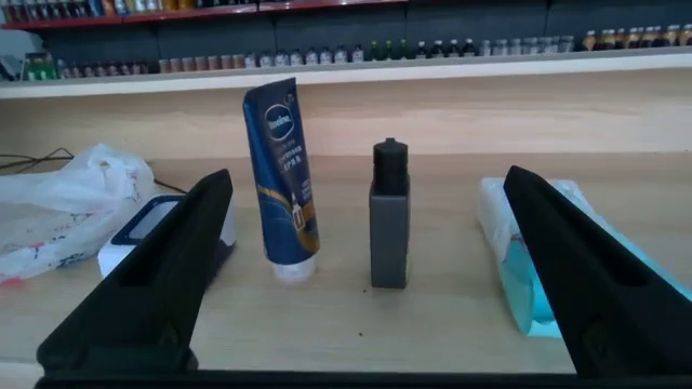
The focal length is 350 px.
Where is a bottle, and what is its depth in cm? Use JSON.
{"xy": [390, 220], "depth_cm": 33.9}
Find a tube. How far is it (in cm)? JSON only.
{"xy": [283, 177], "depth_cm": 31.6}
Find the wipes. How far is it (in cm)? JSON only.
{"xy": [517, 275], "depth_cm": 33.5}
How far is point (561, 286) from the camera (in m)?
0.090
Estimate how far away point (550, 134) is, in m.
0.664
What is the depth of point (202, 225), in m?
0.096
